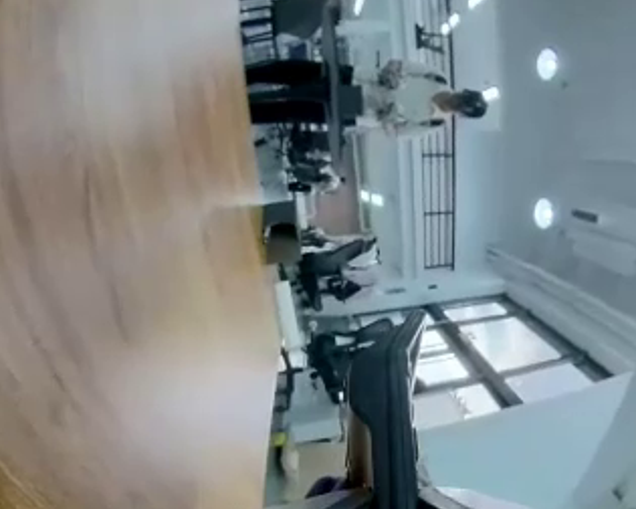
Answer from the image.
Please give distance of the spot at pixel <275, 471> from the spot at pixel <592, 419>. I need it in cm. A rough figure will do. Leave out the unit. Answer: 322
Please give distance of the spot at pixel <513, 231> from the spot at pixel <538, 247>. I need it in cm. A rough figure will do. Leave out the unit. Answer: 77
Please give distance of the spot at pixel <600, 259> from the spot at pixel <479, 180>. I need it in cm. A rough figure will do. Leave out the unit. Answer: 305
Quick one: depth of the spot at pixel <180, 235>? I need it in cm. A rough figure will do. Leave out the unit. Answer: 31
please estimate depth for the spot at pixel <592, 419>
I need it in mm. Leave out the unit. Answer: 2052
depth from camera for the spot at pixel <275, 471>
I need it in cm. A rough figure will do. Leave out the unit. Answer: 188
